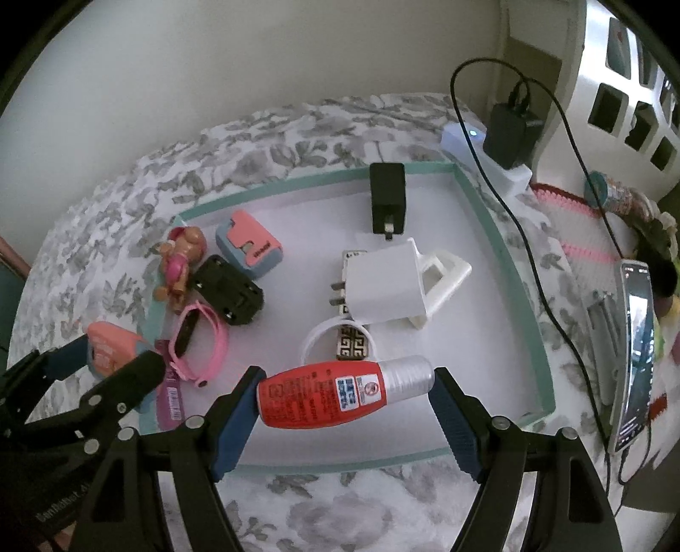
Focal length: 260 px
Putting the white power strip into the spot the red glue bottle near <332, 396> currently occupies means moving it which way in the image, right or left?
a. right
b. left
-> b.
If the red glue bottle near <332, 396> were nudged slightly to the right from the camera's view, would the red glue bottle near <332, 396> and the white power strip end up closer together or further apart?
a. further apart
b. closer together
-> b.
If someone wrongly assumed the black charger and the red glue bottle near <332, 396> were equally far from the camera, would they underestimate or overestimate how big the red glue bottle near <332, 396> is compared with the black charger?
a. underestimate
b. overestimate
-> b.
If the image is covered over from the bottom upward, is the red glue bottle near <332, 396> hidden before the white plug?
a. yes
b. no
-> a.
